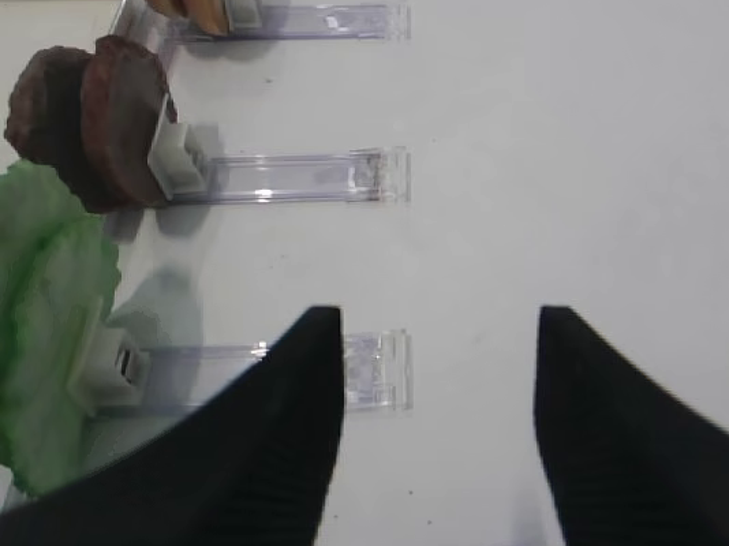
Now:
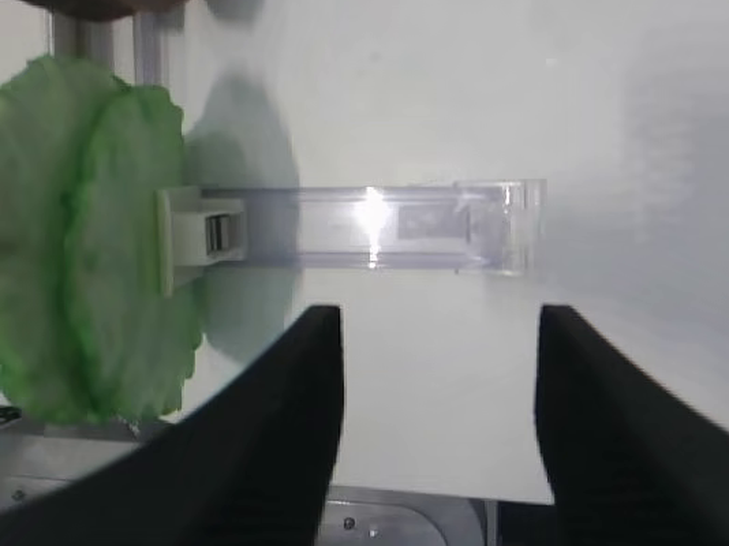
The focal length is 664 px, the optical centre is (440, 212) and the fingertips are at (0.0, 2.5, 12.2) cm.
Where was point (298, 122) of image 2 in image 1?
[212, 301]
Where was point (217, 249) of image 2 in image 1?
[121, 374]
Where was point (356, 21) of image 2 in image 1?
[273, 235]
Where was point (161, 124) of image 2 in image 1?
[107, 259]
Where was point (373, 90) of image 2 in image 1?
[279, 279]
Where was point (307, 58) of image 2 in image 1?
[230, 258]
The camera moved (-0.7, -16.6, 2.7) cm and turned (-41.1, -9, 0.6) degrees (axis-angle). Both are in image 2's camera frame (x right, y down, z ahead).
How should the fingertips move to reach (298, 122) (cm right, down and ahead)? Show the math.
Match in image 1: (212, 301)
Lens distortion: small
Without the rotation = (212, 301) rotated by (41.1, 9, -0.6) degrees = (296, -218)
Parallax in y = -218 - 122 = -340 px
Pixels from centre = -218 - 212 = -430 px
Depth = (focal length * move down - pixels from centre * move ahead) / parallax = (664 * (-16.6) - (-430) * 2.7) / (-340) = (-11022.4 - (-1161)) / (-340) = -9861.4 / (-340) = 29.0 cm
Right of the camera = (x - centre x) * depth / focal length = (298 - 440) * 29.0 / 664 = -6.2 cm
Down from the camera = (y - centre y) * depth / focal length = (122 - 212) * 29.0 / 664 = -3.9 cm
Offset = (right, down, depth) - fingertips = (-6.2, -3.9, 29.0) - (0.0, 2.5, 12.2) = (-6.2, -6.4, 16.8) cm
Between the fingers? no
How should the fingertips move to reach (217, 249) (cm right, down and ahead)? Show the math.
Match in image 1: (121, 374)
Lens distortion: small
Without the rotation = (121, 374) rotated by (41.1, 9, -0.6) degrees = (222, -124)
Parallax in y = -124 - 249 = -373 px
Pixels from centre = -124 - 212 = -336 px
Depth = (focal length * move down - pixels from centre * move ahead) / parallax = (664 * (-16.6) - (-336) * 2.7) / (-373) = (-11022.4 - (-907.2)) / (-373) = -10115.2 / (-373) = 27.1 cm
Right of the camera = (x - centre x) * depth / focal length = (217 - 440) * 27.1 / 664 = -9.1 cm
Down from the camera = (y - centre y) * depth / focal length = (249 - 212) * 27.1 / 664 = 1.5 cm
Offset = (right, down, depth) - fingertips = (-9.1, 1.5, 27.1) - (0.0, 2.5, 12.2) = (-9.1, -1.0, 14.9) cm
Between the fingers? no
